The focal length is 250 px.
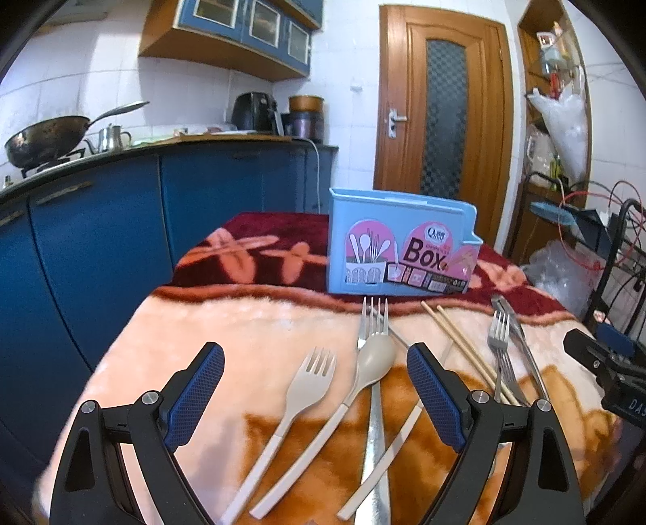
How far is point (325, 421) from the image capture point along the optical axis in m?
0.136

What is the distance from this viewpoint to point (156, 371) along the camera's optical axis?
154 millimetres

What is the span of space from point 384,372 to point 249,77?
5.889 ft

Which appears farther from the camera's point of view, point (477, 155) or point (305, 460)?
point (477, 155)

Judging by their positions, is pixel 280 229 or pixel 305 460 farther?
pixel 280 229

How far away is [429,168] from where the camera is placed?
1274mm

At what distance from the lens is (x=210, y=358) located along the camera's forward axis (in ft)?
0.308

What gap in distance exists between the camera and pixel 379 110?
1.238m

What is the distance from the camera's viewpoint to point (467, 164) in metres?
1.178

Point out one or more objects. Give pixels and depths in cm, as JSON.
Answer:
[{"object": "blanket", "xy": [242, 323], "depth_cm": 21.4}, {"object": "beige spoon", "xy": [375, 355], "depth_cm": 17.2}, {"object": "metal fork", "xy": [373, 323], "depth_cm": 21.3}, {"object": "blue utensil box", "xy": [399, 246], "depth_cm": 24.7}]

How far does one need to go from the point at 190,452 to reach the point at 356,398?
11.3cm

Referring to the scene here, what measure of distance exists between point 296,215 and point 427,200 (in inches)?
12.31

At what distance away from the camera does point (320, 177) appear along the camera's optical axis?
1430 millimetres

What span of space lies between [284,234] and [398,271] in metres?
0.225

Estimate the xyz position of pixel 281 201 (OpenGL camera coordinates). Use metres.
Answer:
(-0.169, 0.352, -1.123)

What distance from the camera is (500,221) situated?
122.4cm

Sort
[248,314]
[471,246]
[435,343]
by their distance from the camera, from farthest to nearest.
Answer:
[471,246] > [248,314] > [435,343]

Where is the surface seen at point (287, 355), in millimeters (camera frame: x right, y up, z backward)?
(-23, -60, -184)
